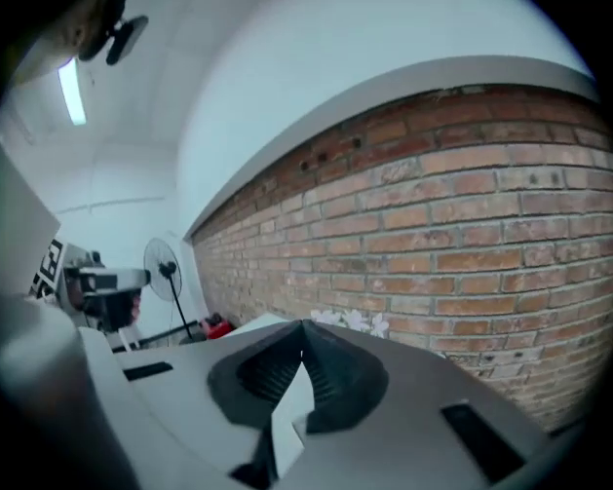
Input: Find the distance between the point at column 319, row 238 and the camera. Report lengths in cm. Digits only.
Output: 49.3
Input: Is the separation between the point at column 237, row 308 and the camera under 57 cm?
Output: no
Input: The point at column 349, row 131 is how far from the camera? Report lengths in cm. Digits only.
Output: 36.7
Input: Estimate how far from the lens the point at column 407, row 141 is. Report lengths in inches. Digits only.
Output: 11.1
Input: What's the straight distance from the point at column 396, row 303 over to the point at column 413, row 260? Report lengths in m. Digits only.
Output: 0.130
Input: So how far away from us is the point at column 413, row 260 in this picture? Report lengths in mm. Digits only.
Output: 323
